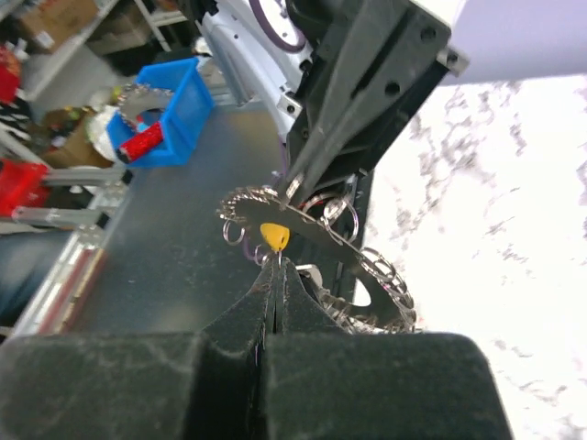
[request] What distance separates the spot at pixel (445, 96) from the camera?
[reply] ~679 millimetres
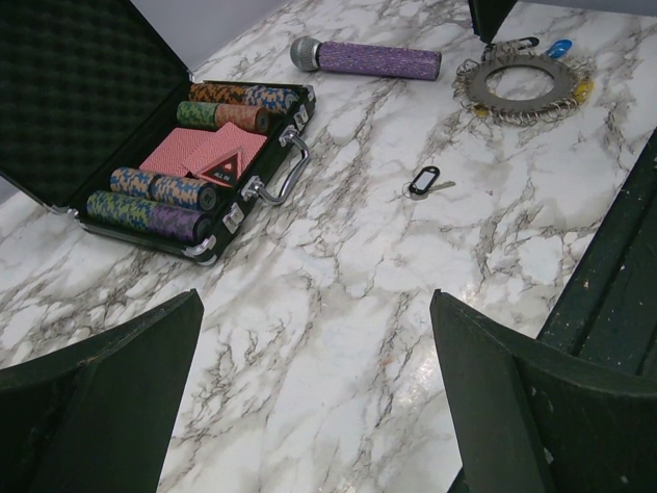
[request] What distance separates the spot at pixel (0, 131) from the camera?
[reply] ~470 millimetres
